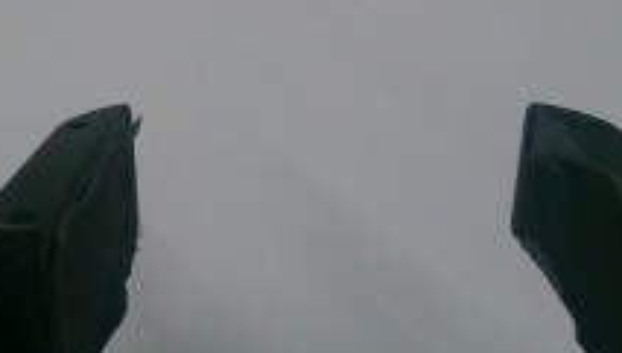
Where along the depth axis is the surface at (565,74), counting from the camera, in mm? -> 249 mm
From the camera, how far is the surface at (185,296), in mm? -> 146 mm
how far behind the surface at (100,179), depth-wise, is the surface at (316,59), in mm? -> 138 mm
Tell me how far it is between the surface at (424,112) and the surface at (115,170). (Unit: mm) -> 146 mm
